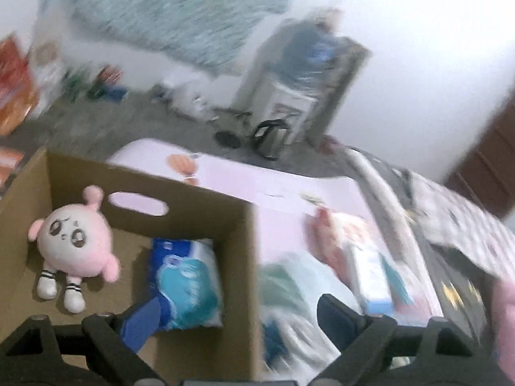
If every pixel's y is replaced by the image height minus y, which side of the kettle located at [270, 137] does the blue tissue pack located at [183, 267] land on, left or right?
left
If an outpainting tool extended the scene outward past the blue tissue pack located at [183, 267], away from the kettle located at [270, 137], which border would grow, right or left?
left
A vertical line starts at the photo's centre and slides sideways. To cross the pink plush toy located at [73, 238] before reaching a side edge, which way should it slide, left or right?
left
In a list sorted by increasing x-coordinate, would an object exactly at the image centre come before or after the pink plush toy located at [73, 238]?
after
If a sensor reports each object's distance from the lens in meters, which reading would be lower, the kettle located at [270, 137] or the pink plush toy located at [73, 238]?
the pink plush toy
